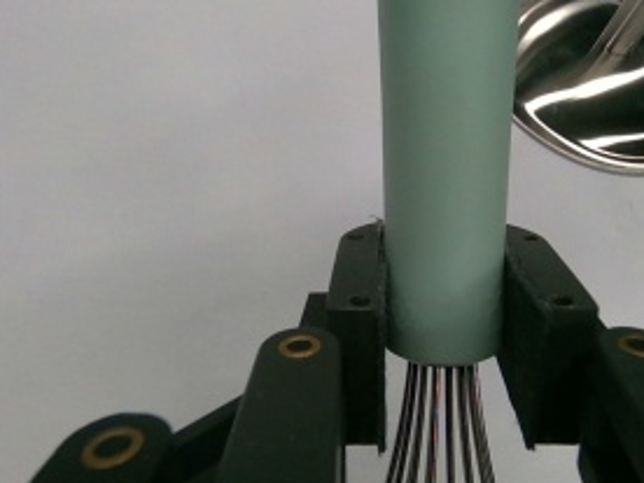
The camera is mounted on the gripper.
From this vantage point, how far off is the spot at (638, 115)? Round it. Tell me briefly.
Looks like 0.26m.
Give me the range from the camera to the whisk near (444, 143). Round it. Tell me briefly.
0.08m or so.
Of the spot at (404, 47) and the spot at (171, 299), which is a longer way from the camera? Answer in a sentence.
The spot at (171, 299) is deeper.
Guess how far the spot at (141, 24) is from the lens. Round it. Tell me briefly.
Roughly 0.28m.
